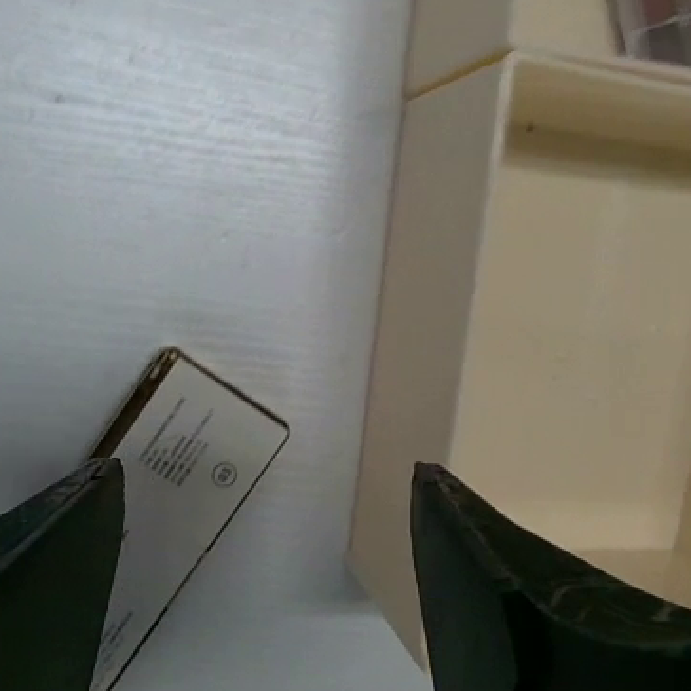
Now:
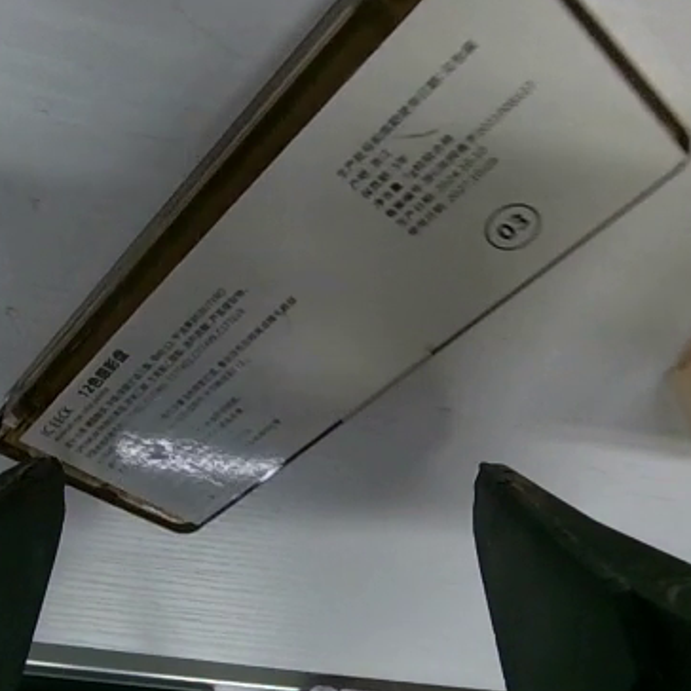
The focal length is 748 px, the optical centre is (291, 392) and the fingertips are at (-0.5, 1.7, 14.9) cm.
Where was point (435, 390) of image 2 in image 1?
[212, 575]
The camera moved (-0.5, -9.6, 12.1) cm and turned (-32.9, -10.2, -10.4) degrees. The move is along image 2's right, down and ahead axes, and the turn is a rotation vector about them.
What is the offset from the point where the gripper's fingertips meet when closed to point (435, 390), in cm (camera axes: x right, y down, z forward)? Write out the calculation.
Match in image 1: (212, 575)
Lens distortion: small
Corrected for the turn = (212, 575) rotated by (32.9, 10.2, 10.4) degrees = (357, 128)
Disparity in y = 128 - 390 = -262 px
Pixels from centre = 128 - 392 = -264 px
Depth = (focal length * move down - pixels from centre * move ahead) / disparity = (748 * (-9.6) - (-264) * 12.1) / (-262) = (-7180.8 - (-3194.4)) / (-262) = -3986.4 / (-262) = 15.2 cm
Right of the camera = (x - centre x) * depth / focal length = (435 - 291) * 15.2 / 748 = 2.9 cm
Down from the camera = (y - centre y) * depth / focal length = (390 - 392) * 15.2 / 748 = 0.0 cm
Offset = (right, down, depth) - fingertips = (2.9, 0.0, 15.2) - (-0.5, 1.7, 14.9) = (3.4, -1.7, 0.3) cm
Between the fingers? no
